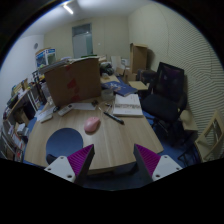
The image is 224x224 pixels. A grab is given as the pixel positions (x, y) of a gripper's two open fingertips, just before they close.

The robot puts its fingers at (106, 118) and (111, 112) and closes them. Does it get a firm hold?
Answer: Yes

